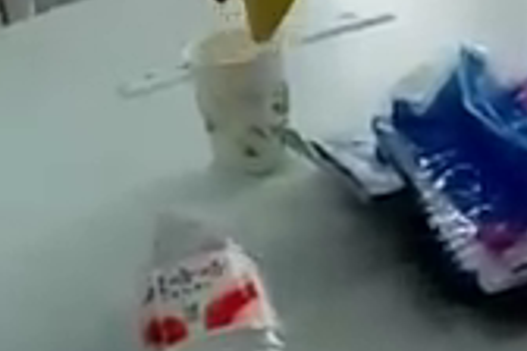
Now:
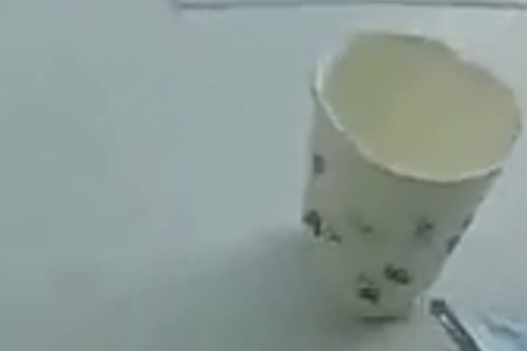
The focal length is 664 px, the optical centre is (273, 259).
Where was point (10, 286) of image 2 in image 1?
[64, 223]
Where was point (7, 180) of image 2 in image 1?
[50, 189]
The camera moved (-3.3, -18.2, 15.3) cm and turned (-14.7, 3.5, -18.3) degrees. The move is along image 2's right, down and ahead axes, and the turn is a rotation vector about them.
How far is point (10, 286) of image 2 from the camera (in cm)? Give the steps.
In image 1: (64, 223)
Lens distortion: too large to triangulate
Estimated depth ≈ 23.3 cm
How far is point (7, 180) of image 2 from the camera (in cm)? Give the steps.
In image 1: (50, 189)
Lens distortion: too large to triangulate
Estimated depth ≈ 26.7 cm
